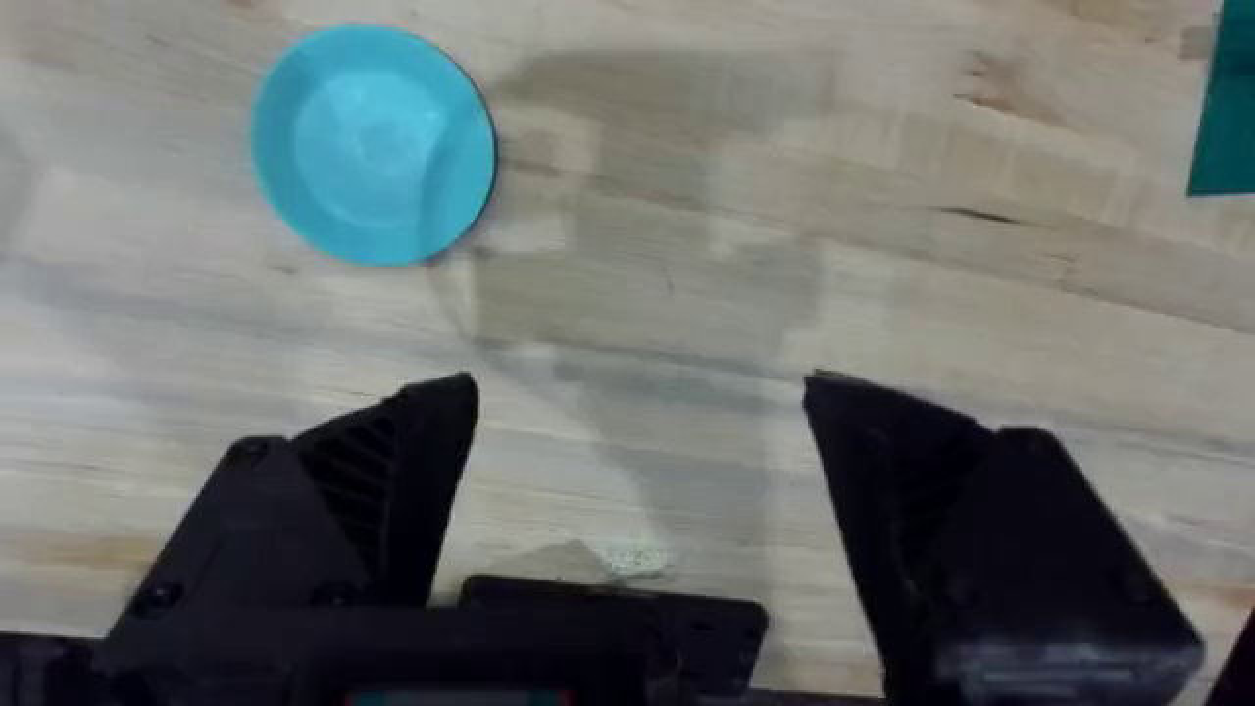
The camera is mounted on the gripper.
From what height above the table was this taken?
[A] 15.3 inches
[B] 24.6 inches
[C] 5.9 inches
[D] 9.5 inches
[A] 15.3 inches
